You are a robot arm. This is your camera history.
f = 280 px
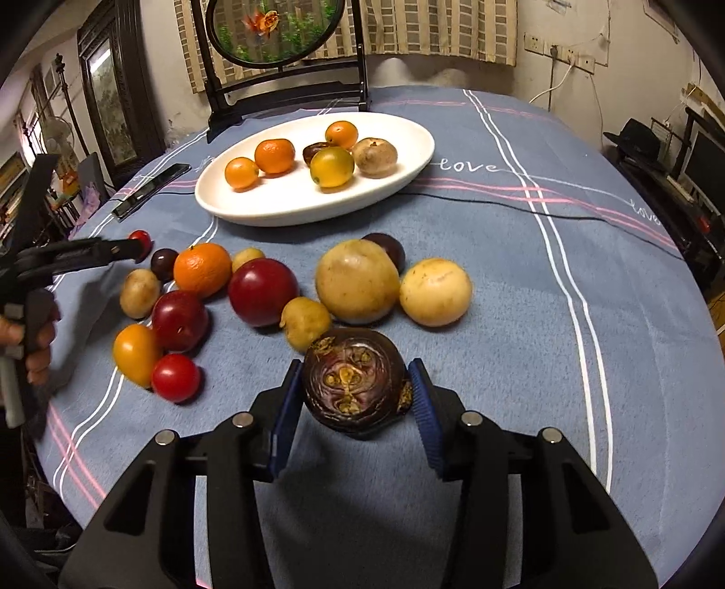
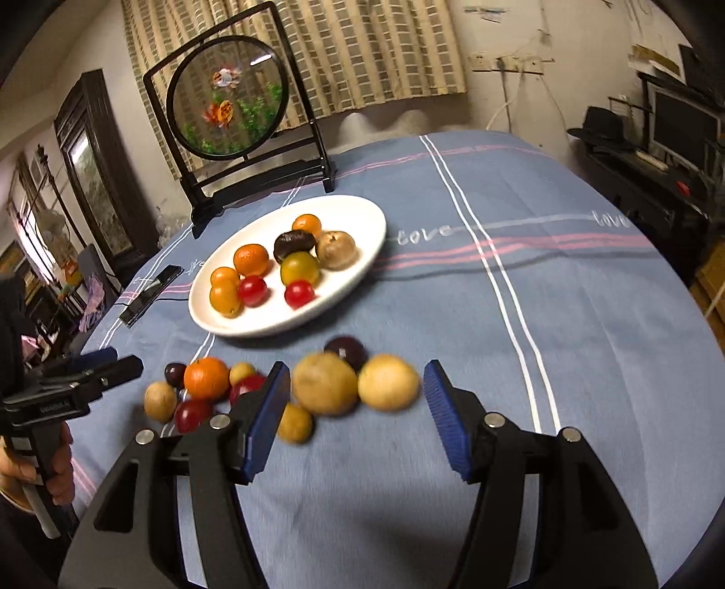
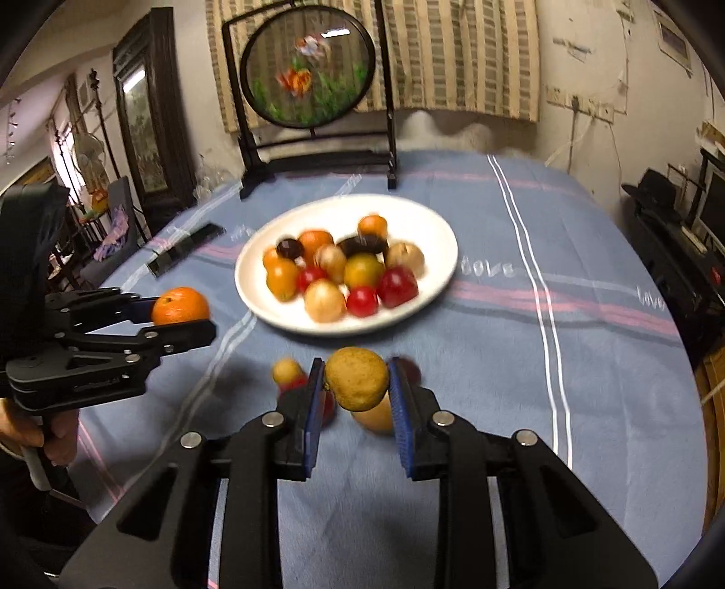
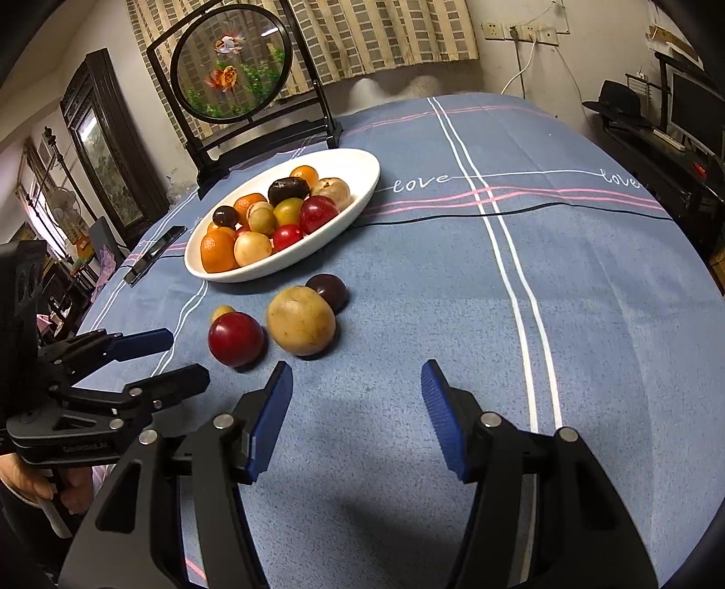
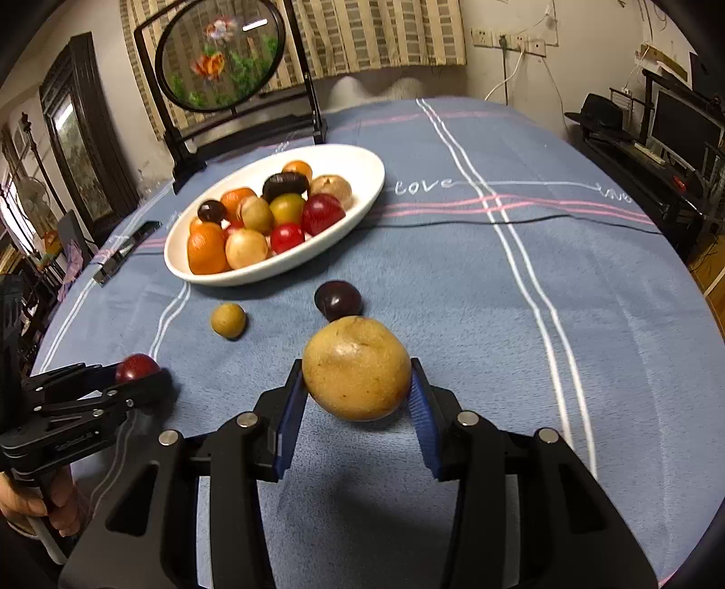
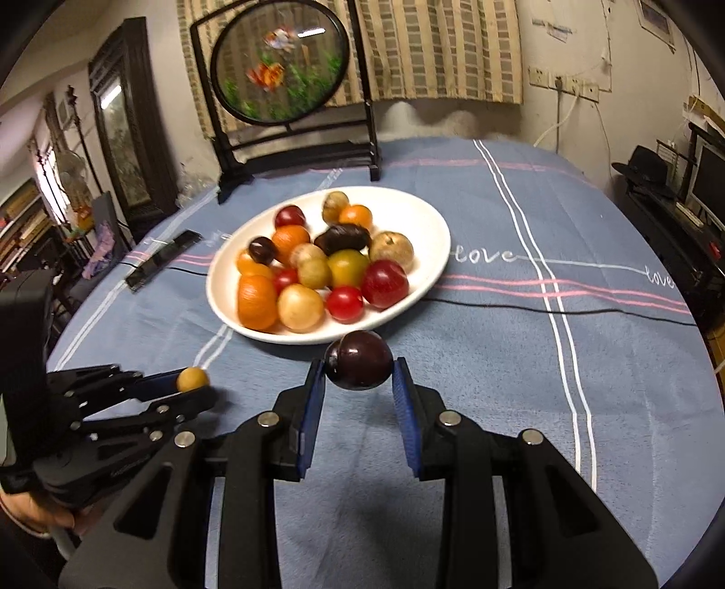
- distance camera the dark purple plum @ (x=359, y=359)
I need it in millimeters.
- It's roughly 114 millimetres from the lens.
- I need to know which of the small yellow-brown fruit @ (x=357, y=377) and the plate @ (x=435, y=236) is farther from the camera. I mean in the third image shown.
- the plate
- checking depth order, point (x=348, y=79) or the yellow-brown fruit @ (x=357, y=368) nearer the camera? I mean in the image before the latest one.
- The nearer one is the yellow-brown fruit @ (x=357, y=368).
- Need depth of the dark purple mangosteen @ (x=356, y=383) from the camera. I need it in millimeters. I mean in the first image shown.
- That's 101 millimetres.
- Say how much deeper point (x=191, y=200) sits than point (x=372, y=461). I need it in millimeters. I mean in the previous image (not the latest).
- About 282 millimetres further away.
